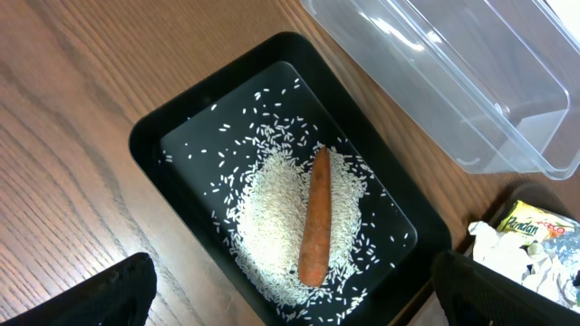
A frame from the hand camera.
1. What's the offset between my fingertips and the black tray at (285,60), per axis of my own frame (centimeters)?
Move 0.7 cm to the left, 3.4 cm up and 24.9 cm forward.
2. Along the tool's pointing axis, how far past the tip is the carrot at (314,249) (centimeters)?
Roughly 13.2 cm ahead of the tips.
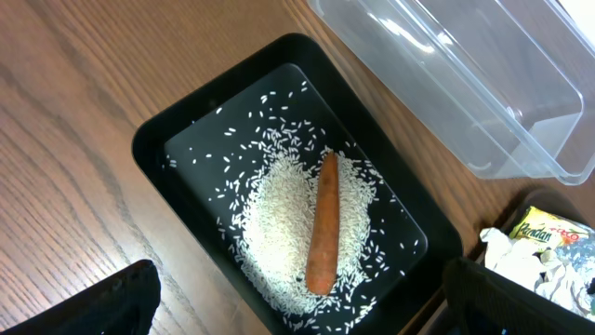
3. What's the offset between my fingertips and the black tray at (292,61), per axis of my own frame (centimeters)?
Move 0.7 cm to the left, 3.4 cm up and 24.9 cm forward.
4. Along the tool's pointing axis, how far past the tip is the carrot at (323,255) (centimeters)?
Roughly 13.3 cm ahead of the tips.
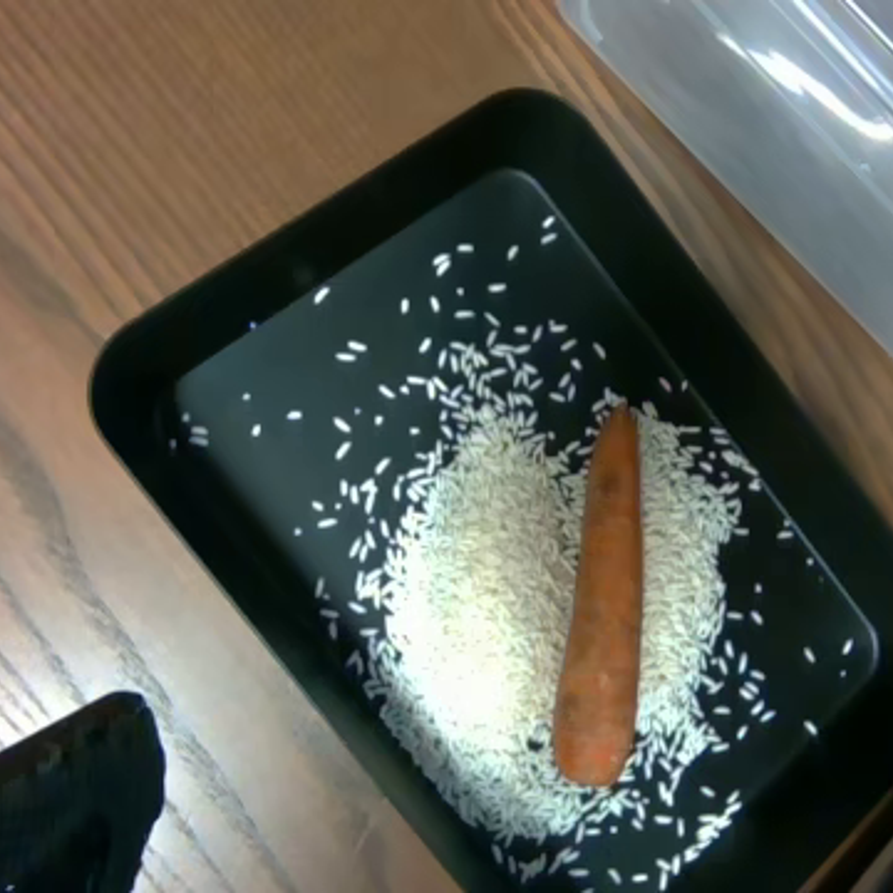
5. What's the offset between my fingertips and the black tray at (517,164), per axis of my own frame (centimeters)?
Move 0.7 cm to the left, 3.4 cm up and 24.9 cm forward.
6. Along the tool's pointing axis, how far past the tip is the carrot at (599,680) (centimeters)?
Roughly 13.3 cm ahead of the tips.
